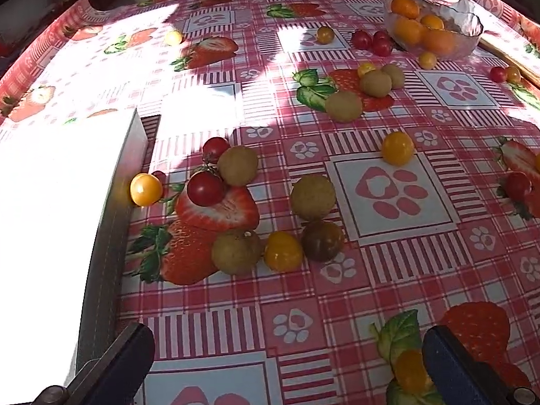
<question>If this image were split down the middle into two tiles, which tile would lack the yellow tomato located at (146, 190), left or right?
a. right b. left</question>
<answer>a</answer>
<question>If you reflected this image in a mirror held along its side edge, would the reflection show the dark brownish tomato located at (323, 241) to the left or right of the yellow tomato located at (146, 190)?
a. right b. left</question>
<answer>b</answer>
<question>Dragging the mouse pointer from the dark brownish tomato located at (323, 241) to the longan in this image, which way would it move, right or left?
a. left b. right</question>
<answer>a</answer>
